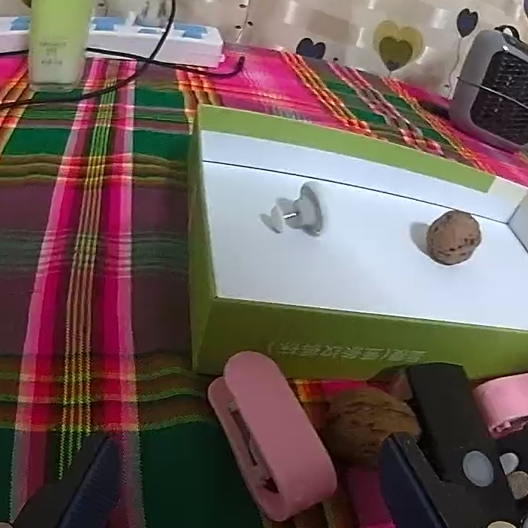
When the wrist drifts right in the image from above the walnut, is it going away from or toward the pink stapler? away from
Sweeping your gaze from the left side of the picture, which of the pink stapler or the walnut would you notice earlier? the pink stapler
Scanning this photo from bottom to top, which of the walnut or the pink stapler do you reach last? the walnut
